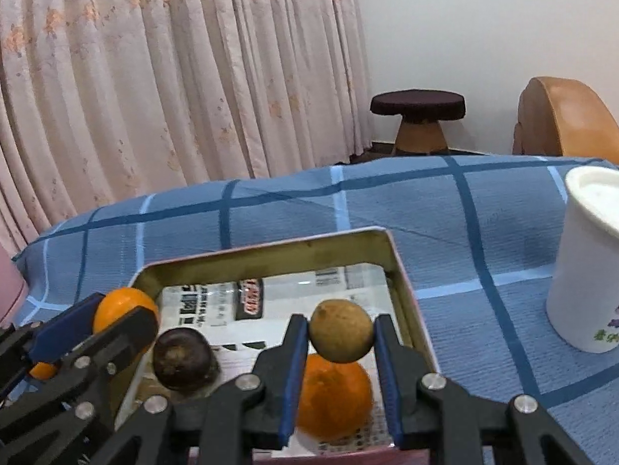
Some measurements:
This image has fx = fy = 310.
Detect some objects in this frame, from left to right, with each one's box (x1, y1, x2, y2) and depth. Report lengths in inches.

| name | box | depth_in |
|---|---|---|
| newspaper | [116, 263, 399, 458] | 8.6 |
| orange fruit | [296, 354, 373, 442] | 5.0 |
| dark brown stool | [370, 89, 466, 155] | 71.2 |

